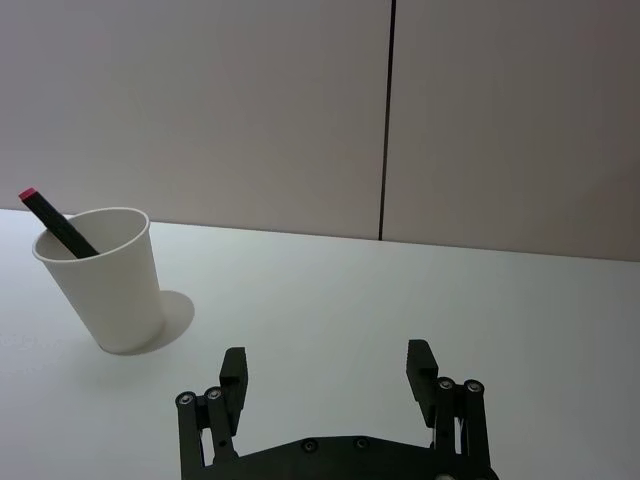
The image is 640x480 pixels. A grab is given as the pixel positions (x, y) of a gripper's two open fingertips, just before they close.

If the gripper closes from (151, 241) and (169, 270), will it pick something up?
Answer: No

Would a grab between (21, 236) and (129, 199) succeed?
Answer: Yes

